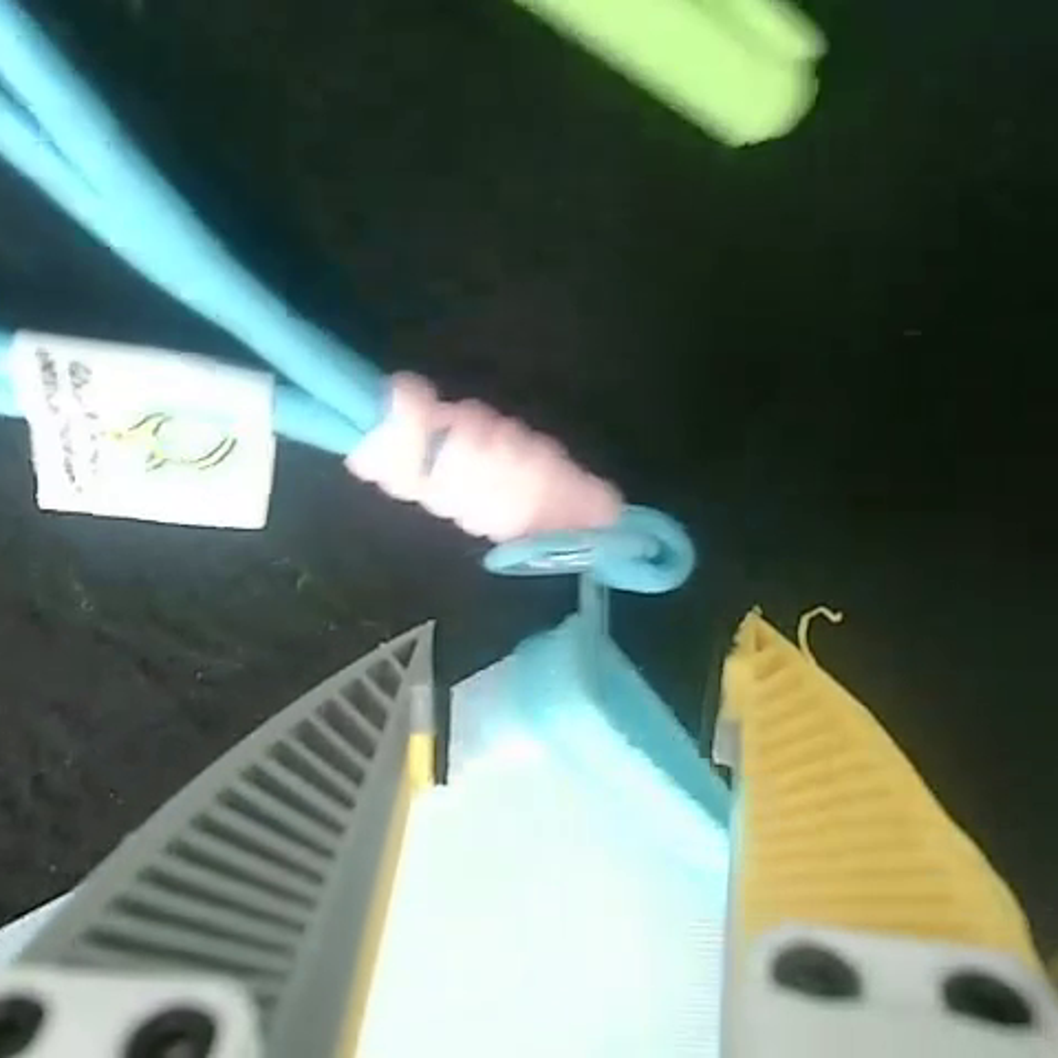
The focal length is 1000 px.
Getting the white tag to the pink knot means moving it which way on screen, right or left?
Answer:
Right
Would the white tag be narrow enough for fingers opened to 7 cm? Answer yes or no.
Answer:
Yes
